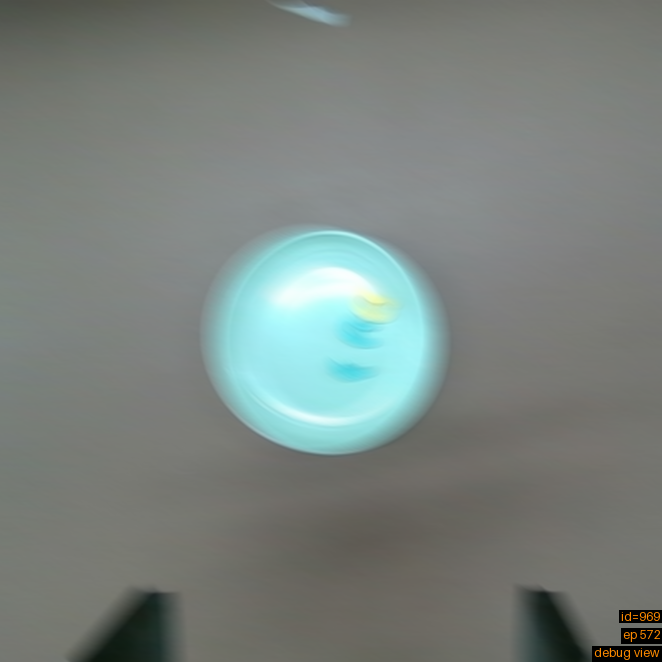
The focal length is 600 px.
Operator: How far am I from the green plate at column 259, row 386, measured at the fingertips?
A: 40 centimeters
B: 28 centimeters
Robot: A
